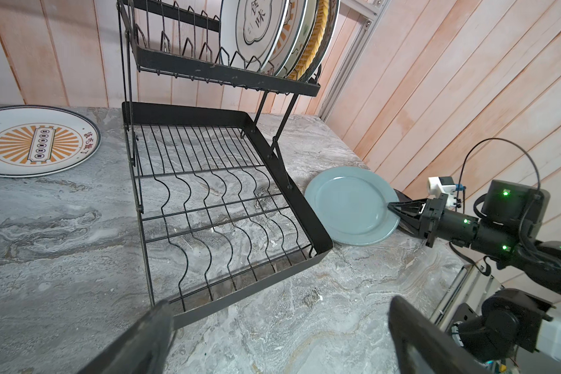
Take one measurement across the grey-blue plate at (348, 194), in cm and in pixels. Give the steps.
Real size ≈ 21.1 cm
Opposite edges: (333, 168), (379, 241)
Size in pixels = sqrt((379 - 333)^2 + (241 - 168)^2) = 86 px
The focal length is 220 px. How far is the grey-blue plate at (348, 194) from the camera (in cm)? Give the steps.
Distance from the camera = focal length * real size / size in pixels = 220 * 21.1 / 86 = 54.0 cm
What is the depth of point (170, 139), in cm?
51.2
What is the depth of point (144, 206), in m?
0.381
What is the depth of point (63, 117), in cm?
43.1
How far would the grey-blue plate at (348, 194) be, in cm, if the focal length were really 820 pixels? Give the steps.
Distance from the camera = focal length * real size / size in pixels = 820 * 21.1 / 86 = 201.2 cm
